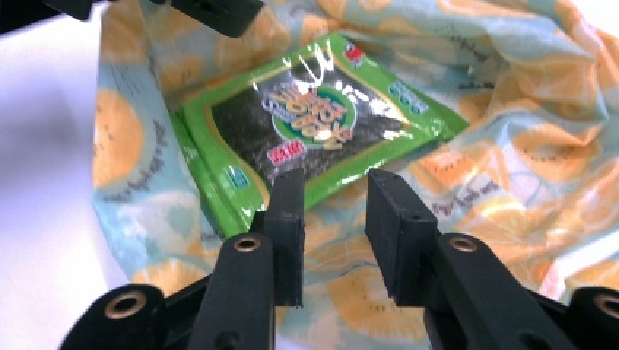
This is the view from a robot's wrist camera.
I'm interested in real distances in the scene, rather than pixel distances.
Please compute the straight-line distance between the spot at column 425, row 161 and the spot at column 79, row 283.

18.6 centimeters

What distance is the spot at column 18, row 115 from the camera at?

22.6 centimeters

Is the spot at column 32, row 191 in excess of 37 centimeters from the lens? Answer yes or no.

No

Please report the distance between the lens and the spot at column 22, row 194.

19.1 centimeters

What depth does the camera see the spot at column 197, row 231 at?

15.3 centimeters

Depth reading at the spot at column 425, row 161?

15.3 centimeters

